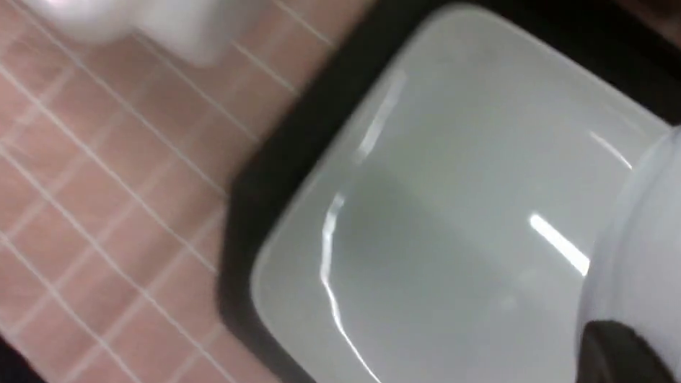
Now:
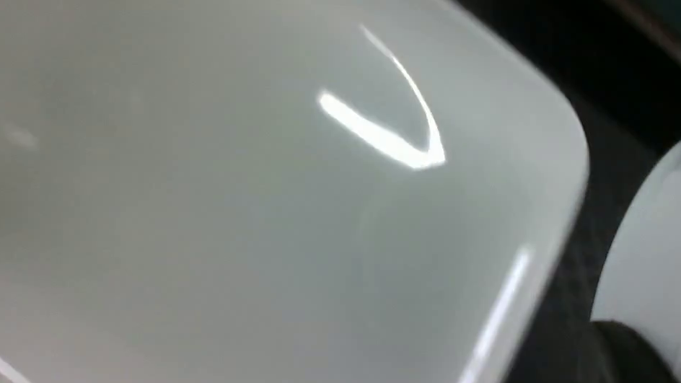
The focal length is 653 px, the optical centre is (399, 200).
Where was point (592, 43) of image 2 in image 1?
out of view
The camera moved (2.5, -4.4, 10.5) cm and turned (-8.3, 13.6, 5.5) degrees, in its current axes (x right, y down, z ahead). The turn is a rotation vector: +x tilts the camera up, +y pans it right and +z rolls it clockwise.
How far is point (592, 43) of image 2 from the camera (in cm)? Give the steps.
Same point in image 1: out of view, so can't triangulate
Depth ≈ 31.0 cm
